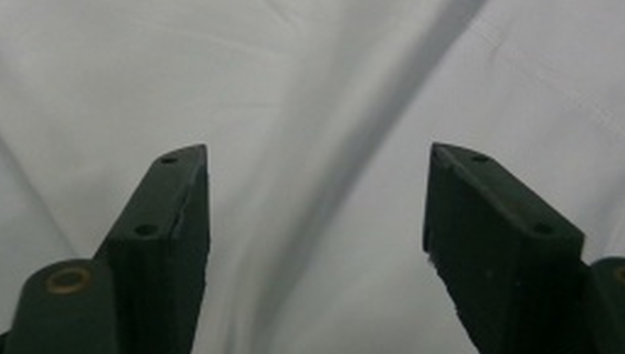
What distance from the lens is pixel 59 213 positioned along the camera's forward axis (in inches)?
5.35

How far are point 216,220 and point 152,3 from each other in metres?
0.068

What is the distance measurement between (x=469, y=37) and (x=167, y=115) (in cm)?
9.7

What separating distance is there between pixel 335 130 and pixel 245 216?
0.117ft

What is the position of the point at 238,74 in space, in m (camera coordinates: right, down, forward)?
(-0.022, -0.030, 0.153)

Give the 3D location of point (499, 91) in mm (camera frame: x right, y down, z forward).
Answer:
(57, -26, 165)

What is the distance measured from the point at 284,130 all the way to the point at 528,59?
8.2cm

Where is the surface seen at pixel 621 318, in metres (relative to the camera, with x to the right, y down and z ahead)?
(0.035, 0.016, 0.063)

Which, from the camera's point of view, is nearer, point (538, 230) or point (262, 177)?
point (538, 230)

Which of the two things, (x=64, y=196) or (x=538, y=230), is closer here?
(x=538, y=230)

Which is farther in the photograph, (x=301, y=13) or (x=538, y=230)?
(x=301, y=13)

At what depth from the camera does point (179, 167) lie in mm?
90

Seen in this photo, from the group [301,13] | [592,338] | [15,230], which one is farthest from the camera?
[301,13]

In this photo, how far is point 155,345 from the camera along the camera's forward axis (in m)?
0.072

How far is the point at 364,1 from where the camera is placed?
16.5 centimetres

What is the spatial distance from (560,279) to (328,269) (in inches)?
3.04

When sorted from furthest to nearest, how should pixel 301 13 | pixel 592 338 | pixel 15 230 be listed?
pixel 301 13
pixel 15 230
pixel 592 338

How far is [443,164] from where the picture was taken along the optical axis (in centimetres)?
9.7

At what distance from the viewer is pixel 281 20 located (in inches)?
6.26

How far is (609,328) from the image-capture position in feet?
0.209

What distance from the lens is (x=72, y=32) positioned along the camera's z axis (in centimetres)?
14.7

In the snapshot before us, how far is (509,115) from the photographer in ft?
0.537
